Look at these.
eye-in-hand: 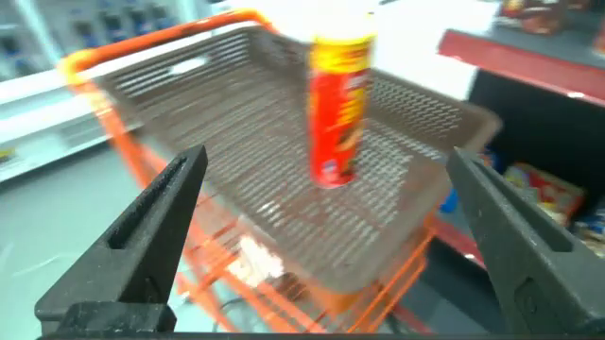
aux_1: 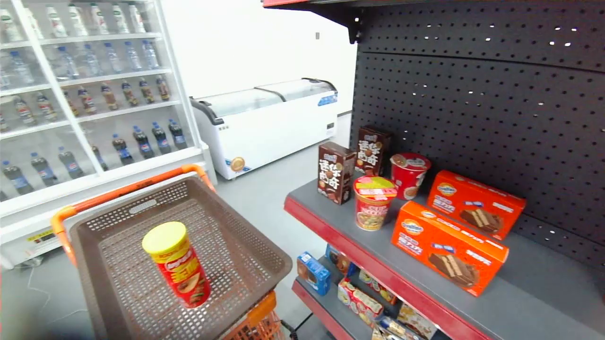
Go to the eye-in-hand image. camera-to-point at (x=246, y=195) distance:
41.2 cm
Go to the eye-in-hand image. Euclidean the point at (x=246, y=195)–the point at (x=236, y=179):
3.3 cm
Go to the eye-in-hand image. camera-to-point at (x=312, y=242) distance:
36.4 cm
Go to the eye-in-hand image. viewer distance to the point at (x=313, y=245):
36.2 cm
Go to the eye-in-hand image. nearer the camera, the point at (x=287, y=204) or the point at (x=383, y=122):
the point at (x=287, y=204)
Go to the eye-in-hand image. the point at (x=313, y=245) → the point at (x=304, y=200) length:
6.7 cm
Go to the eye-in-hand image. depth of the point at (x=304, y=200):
40.7 cm
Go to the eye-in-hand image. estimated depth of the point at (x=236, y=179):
43.0 cm
